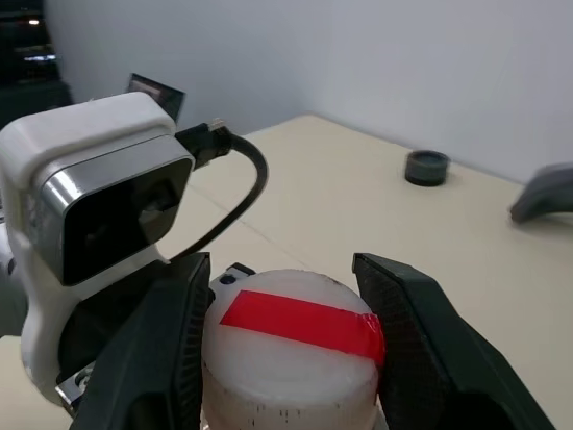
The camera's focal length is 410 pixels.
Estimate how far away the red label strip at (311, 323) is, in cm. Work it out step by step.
Actual size ≈ 3.2 cm
Endpoints: (232, 302), (382, 342)
Apparent size = √((382 - 232)² + (342 - 302)²) = 155 px
Depth = focal length · actual size / apparent size = 410 · 3.2 / 155 = 8.5 cm
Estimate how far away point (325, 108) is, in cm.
87.4
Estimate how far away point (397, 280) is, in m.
0.08
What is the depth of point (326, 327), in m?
0.08
